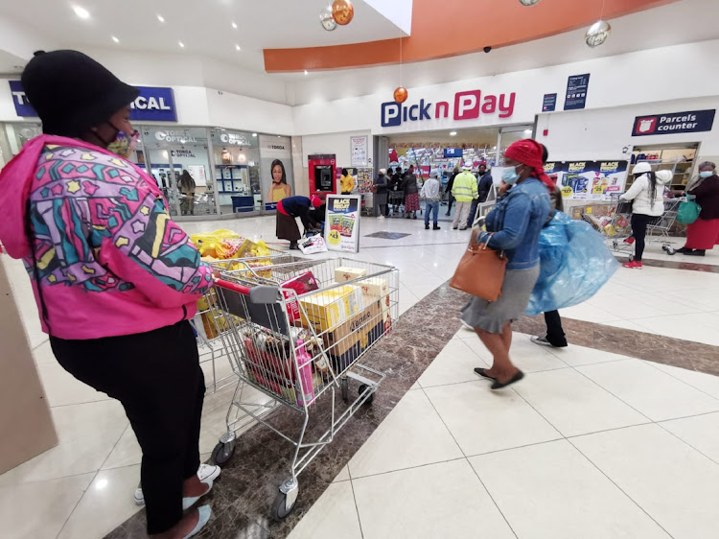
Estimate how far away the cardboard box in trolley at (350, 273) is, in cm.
194.4
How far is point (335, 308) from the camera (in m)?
1.487
